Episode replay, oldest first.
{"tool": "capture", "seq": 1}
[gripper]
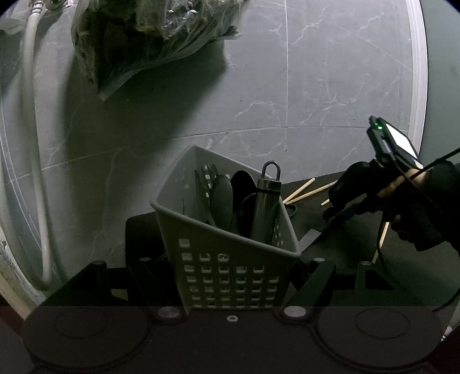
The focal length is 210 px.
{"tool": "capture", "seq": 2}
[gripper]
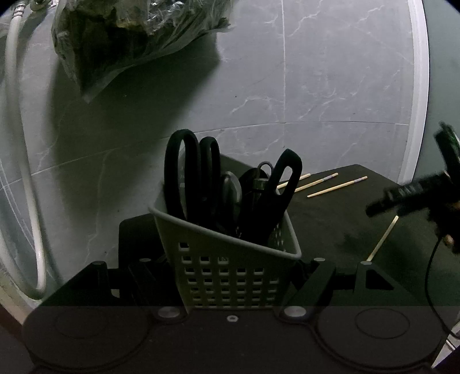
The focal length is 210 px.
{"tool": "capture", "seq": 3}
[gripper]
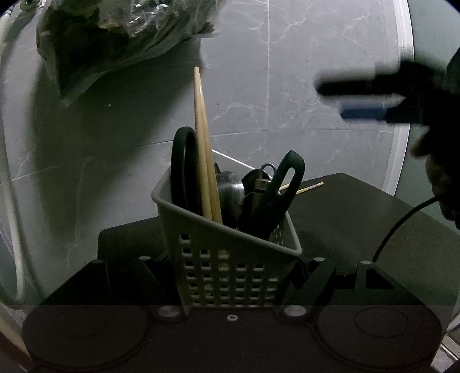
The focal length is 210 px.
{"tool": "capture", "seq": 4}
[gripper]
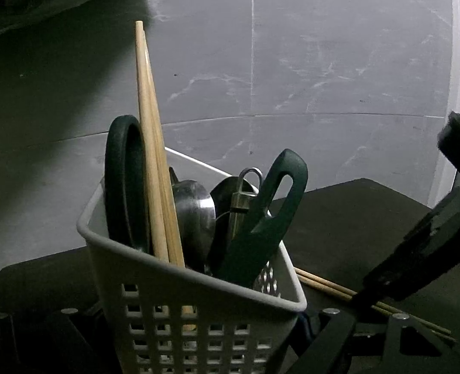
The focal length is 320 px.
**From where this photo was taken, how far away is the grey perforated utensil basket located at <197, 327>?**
103 millimeters.

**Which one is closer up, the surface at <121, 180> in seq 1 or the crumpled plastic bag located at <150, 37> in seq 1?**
The crumpled plastic bag located at <150, 37> in seq 1.

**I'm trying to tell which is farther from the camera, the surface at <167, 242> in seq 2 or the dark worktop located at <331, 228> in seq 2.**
The dark worktop located at <331, 228> in seq 2.

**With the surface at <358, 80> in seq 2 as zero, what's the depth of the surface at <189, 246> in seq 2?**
-370 millimeters.

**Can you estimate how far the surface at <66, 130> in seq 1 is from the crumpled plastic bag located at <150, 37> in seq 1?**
239 millimeters.

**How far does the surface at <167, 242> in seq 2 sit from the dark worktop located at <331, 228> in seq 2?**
326 millimeters.

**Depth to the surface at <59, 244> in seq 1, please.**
359 millimeters.

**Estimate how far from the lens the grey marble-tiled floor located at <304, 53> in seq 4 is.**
467 millimeters.

